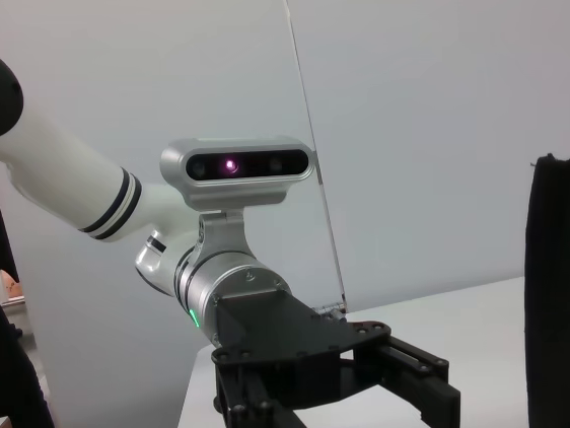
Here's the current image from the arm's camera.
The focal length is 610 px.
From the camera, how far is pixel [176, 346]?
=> about 83.6 cm
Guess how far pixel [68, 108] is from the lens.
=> about 79.6 cm
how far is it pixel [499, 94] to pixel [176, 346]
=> about 53.9 cm
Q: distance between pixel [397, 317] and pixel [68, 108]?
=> about 50.2 cm
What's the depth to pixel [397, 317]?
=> about 79.5 cm
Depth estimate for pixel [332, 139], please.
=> about 80.1 cm
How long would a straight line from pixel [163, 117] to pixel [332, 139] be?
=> about 22.1 cm
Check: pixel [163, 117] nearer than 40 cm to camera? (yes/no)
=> no
